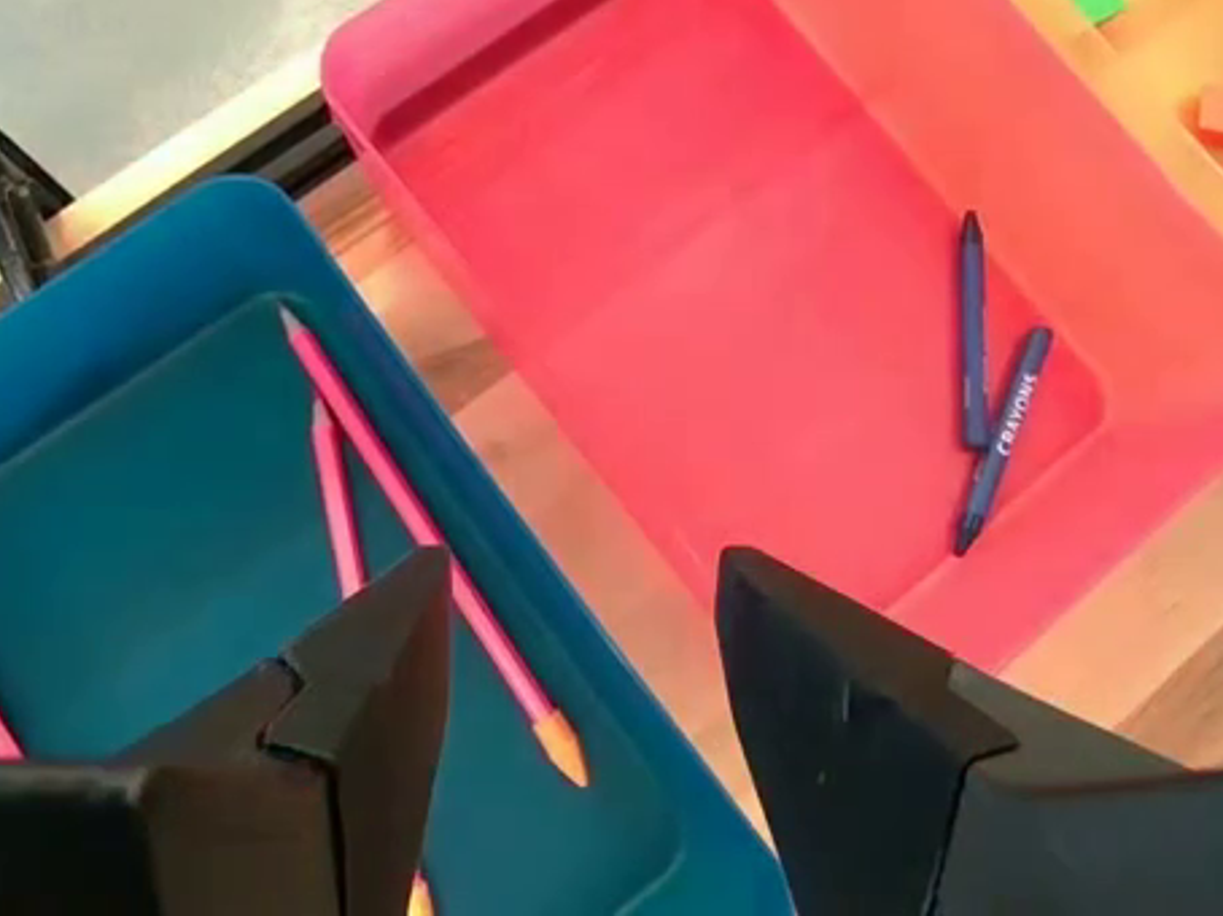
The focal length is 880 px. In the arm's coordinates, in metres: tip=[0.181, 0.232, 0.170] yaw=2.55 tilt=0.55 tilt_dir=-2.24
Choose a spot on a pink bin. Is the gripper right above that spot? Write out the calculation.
Pink bin: at (782, 297)
Spot straight below the gripper: (529, 604)
Error right in the image: about 0.091 m
Error up in the image: about 0.107 m
Image right, in the arm's axes = (cos(yaw), sin(yaw)) = (cos(2.55), sin(2.55)) = (-0.830, 0.558)
Image up, in the arm's axes = (-sin(yaw), cos(yaw)) = (-0.558, -0.830)
Move = error right * image right + error up * image up = 0.091 * (-0.830, 0.558) + 0.107 * (-0.558, -0.830) = (-0.135, -0.038) m
Target = tip + move = (0.181, 0.232) + (-0.135, -0.038) = (0.046, 0.194) m
Length of the move = sqrt((-0.135)^2 + (-0.038)^2) = 0.140 m
Lined up (within 0.02 m)? 0.140 >= 0.02, so no
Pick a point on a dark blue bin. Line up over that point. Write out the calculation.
Dark blue bin: at (57, 526)
Spot straight below the gripper: (529, 604)
Error right in the image: about -0.154 m
Error up in the image: about 0.025 m
Image right, in the arm's axes = (cos(yaw), sin(yaw)) = (cos(2.55), sin(2.55)) = (-0.830, 0.558)
Image up, in the arm's axes = (-sin(yaw), cos(yaw)) = (-0.558, -0.830)
Move = error right * image right + error up * image up = -0.154 * (-0.830, 0.558) + 0.025 * (-0.558, -0.830) = (0.114, -0.107) m
Target = tip + move = (0.181, 0.232) + (0.114, -0.107) = (0.295, 0.125) m
Length of the move = sqrt(0.114^2 + (-0.107)^2) = 0.156 m
Lined up before the move (within 0.02 m)? 0.156 >= 0.02, so no
